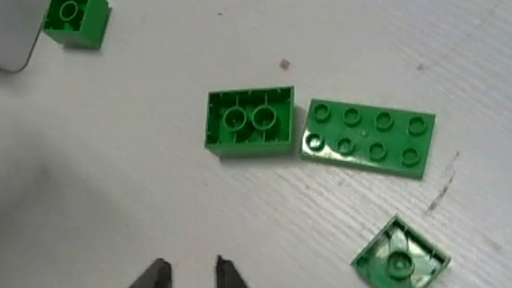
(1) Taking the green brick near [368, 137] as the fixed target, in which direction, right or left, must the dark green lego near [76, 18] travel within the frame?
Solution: right
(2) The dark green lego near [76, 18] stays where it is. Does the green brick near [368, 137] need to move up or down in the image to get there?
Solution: up
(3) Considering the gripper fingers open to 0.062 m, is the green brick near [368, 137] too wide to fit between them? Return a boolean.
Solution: False
